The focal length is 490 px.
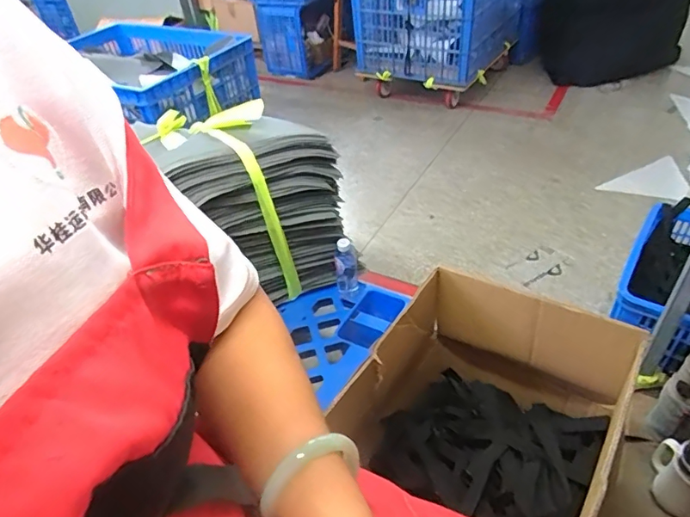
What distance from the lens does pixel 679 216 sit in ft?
4.216

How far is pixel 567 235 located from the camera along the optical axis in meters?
1.682

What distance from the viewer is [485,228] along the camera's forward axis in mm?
1773

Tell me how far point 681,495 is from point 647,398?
0.208 meters

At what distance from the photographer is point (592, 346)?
29.40 inches

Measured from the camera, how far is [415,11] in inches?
86.51

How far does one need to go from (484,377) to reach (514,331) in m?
0.208

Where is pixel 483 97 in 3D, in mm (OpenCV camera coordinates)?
(675, -785, 2435)

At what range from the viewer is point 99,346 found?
176 mm

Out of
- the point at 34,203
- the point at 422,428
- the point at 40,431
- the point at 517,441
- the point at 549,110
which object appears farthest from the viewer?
the point at 549,110

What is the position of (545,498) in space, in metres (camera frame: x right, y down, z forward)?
(0.321, 0.385, 0.784)

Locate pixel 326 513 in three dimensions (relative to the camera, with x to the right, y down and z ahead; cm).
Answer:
(-1.0, 13.8, 26.4)

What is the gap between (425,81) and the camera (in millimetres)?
2314

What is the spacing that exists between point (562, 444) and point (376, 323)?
0.540 meters

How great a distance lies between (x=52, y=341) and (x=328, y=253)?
1.108 metres

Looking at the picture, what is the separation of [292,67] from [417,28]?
2.633ft

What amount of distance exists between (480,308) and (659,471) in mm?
423

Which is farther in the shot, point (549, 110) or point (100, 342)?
point (549, 110)

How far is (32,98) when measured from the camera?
0.185m

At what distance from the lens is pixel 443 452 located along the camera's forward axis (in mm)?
910

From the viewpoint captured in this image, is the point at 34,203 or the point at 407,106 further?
the point at 407,106

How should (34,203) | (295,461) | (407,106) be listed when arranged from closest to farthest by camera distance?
(34,203)
(295,461)
(407,106)

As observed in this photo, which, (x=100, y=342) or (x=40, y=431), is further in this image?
(x=100, y=342)
